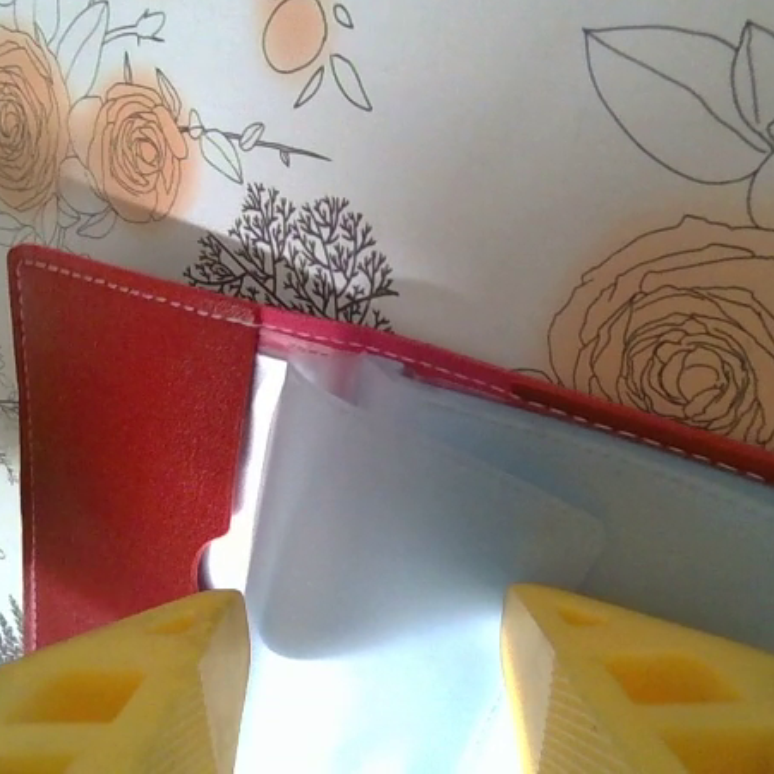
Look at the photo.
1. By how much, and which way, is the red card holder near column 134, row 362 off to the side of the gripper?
4.3 cm to the left
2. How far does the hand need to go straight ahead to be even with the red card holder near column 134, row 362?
~4.1 cm
